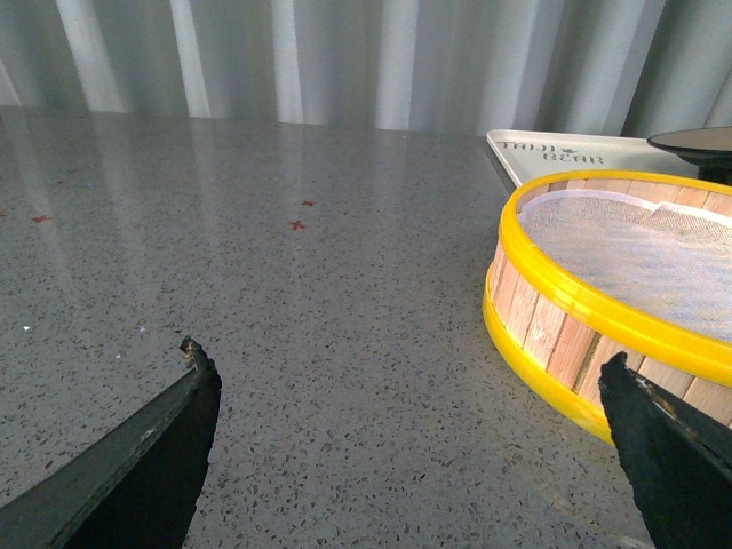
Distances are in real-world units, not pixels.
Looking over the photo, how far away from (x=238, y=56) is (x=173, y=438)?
27.11 inches

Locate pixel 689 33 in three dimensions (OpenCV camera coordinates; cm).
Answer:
(43.0, -32.9, 60.2)

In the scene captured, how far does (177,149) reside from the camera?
22.10 inches

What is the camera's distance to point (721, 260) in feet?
1.029

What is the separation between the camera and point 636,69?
631 mm

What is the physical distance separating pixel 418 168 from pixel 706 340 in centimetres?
40.1

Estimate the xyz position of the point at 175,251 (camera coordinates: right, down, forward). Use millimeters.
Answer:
(-145, -23, 347)

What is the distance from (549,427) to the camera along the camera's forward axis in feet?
0.725

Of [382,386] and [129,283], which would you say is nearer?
[382,386]

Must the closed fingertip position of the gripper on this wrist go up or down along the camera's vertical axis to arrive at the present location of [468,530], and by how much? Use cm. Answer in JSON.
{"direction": "down", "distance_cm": 7.5}

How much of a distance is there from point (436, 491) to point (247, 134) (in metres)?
0.563

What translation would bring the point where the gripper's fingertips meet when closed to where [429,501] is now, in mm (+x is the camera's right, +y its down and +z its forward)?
(17, 69, 84)

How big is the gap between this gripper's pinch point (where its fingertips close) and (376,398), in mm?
135

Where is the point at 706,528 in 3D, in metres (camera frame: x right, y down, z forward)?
(0.055, 0.040, 0.073)

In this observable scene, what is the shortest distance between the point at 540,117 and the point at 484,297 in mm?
510

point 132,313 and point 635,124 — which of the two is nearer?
point 132,313

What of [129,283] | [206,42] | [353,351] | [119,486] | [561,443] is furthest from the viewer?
[206,42]

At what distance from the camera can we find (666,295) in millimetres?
274

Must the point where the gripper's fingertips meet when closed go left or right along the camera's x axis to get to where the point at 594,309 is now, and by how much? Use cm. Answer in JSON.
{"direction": "right", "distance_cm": 9.1}

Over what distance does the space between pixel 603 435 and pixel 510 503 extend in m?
0.062

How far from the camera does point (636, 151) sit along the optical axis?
0.644 m

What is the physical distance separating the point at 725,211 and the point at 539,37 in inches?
15.22

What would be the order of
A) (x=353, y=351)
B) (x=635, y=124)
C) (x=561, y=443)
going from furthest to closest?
(x=635, y=124), (x=353, y=351), (x=561, y=443)

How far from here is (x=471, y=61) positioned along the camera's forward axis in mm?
648

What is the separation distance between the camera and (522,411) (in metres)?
0.229

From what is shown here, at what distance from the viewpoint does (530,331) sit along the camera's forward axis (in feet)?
0.777

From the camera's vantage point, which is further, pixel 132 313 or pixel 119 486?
pixel 132 313
